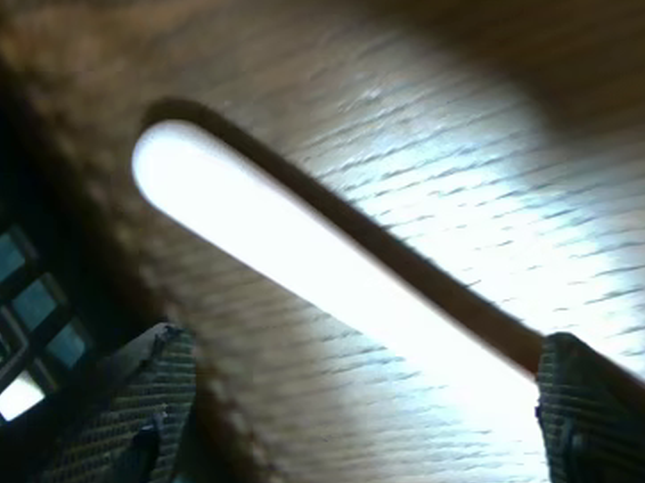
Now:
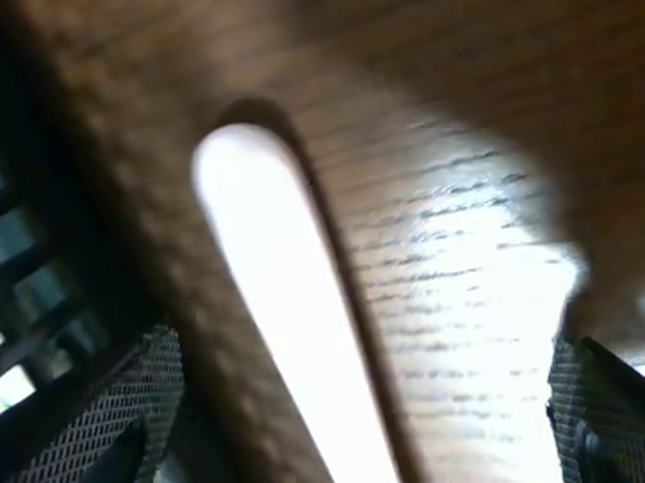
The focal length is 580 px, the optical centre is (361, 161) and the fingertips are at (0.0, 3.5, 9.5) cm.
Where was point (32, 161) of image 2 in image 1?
[14, 186]
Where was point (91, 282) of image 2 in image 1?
[70, 292]
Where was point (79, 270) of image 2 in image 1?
[58, 282]
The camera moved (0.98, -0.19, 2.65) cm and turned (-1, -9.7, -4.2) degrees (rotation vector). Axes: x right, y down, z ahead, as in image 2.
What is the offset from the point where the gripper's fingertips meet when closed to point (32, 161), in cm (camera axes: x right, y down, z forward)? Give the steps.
In image 1: (14, 186)
Lens distortion: small
With the camera's turn undone = (14, 186) rotated by (1, 9.7, 4.2) degrees = (136, 154)
Shift in x = 136 − 32 = 104 px
Pixels from centre = 136 − 361 = -225 px
Depth = (focal length × move right − pixels from centre × move ahead) ÷ shift = (580 × 0.98 − (-225) × 2.65) ÷ 104 = (568.4 − (-596.25)) ÷ 104 = 1164.65 ÷ 104 = 11.2 cm
Right of the camera = (x − centre x) × depth ÷ focal length = (32 − 361) × 11.2 ÷ 580 = -6.4 cm
Down from the camera = (y − centre y) × depth ÷ focal length = (161 − 161) × 11.2 ÷ 580 = 0.0 cm
Offset = (right, down, depth) − fingertips = (-6.4, 0.0, 11.2) − (0.0, 3.5, 9.5) = (-6.4, -3.5, 1.7) cm
Would closing now pinch that exact spot? no
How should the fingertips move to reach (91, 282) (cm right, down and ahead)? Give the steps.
In image 1: (70, 292)
Lens distortion: small
With the camera's turn undone = (70, 292) rotated by (1, 9.7, 4.2) degrees = (177, 256)
Shift in x = 177 − 91 = 86 px
Pixels from centre = 177 − 361 = -184 px
Depth = (focal length × move right − pixels from centre × move ahead) ÷ shift = (580 × 0.98 − (-184) × 2.65) ÷ 86 = (568.4 − (-487.6)) ÷ 86 = 1056 ÷ 86 = 12.3 cm
Right of the camera = (x − centre x) × depth ÷ focal length = (91 − 361) × 12.3 ÷ 580 = -5.7 cm
Down from the camera = (y − centre y) × depth ÷ focal length = (282 − 161) × 12.3 ÷ 580 = 2.6 cm
Offset = (right, down, depth) − fingertips = (-5.7, 2.6, 12.3) − (0.0, 3.5, 9.5) = (-5.7, -0.9, 2.8) cm
Would closing now pinch that exact spot? no
